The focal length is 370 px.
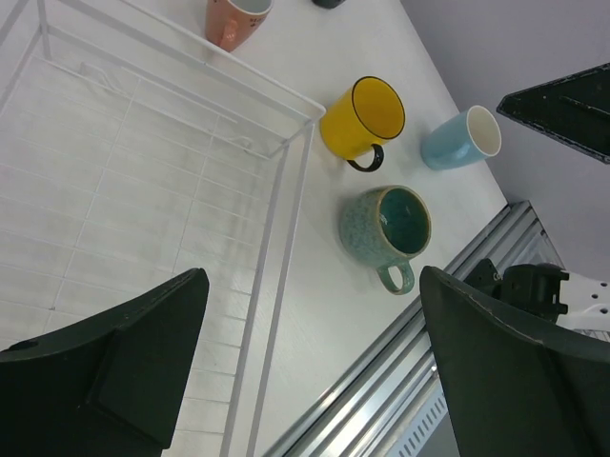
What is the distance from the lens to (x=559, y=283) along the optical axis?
1.567ft

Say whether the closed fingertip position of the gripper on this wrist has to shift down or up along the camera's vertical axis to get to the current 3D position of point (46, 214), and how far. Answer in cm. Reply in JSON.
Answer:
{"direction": "up", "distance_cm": 3.3}

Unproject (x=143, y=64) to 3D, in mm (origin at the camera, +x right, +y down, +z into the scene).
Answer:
(-192, -190, 424)

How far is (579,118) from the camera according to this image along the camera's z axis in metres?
0.234

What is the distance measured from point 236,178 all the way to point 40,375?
0.404 m

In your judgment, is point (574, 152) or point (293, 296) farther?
point (574, 152)

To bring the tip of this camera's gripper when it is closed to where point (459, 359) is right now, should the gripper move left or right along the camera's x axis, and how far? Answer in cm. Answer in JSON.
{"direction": "right", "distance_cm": 4.4}

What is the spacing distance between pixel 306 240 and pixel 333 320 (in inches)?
4.28

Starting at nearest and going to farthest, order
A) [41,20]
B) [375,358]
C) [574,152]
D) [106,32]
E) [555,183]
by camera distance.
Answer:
[41,20] < [106,32] < [375,358] < [574,152] < [555,183]

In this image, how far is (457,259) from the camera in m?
0.624

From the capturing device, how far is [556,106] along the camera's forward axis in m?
0.238

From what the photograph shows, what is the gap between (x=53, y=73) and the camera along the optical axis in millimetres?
374

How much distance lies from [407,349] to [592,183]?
0.481 metres

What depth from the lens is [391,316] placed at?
530mm

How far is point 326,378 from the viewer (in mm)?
458

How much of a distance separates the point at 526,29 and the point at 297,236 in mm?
542

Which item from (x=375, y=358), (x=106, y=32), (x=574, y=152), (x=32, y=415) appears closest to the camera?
(x=32, y=415)

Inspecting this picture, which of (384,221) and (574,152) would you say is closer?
(384,221)

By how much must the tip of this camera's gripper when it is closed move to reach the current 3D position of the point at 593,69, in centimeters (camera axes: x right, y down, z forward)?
(17.4, -11.8, 7.8)

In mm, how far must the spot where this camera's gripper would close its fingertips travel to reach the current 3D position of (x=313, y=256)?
336

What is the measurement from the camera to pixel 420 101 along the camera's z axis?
66.4 cm

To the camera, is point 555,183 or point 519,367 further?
point 555,183

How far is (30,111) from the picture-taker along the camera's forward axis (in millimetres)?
356

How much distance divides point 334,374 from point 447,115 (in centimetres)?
51.3

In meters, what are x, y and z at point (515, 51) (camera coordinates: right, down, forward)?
(0.366, -0.316, 0.656)

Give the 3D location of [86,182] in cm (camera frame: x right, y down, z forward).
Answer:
(-22.4, -4.7, 36.9)

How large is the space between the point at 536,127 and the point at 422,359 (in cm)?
39.6
